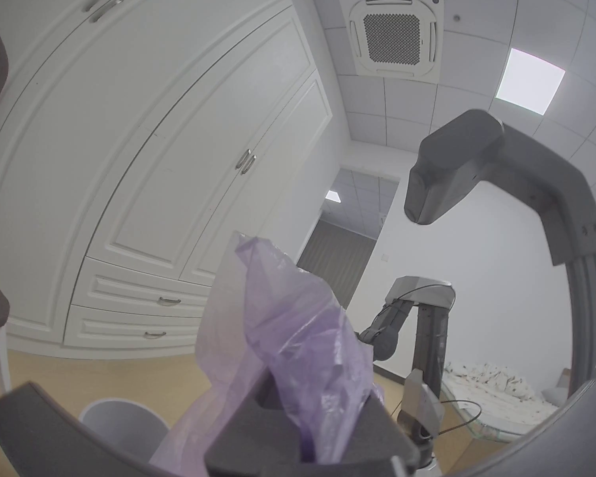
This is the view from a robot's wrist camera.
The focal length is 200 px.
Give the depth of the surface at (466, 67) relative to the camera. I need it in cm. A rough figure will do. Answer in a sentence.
Seen from the camera, the surface at (466, 67) lies at a depth of 108 cm.
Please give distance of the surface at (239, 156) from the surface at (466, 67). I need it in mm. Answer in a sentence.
The real-world distance between the surface at (239, 156) and the surface at (466, 67) is approximately 2093 mm.
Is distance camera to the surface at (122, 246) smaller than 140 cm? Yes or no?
yes
